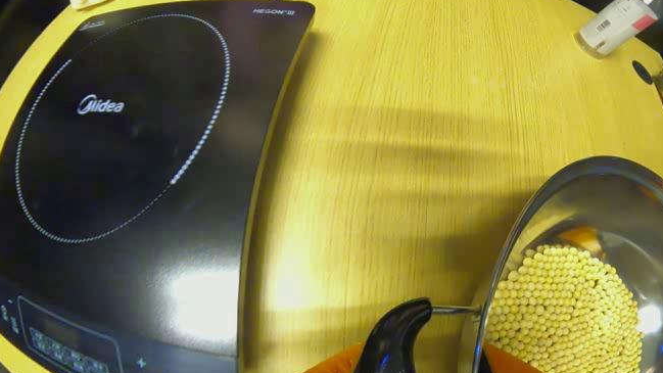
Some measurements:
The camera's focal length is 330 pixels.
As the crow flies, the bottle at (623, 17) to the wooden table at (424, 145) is 34 cm.
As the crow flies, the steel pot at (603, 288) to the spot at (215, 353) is 26 cm.
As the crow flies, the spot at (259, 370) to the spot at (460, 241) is 18 cm.
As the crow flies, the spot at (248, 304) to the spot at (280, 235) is 6 cm.
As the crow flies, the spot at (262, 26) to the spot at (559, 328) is 32 cm.
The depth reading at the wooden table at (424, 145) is 25 cm.
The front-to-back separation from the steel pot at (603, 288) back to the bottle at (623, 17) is 7 cm.
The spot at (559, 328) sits 15 cm from the camera.
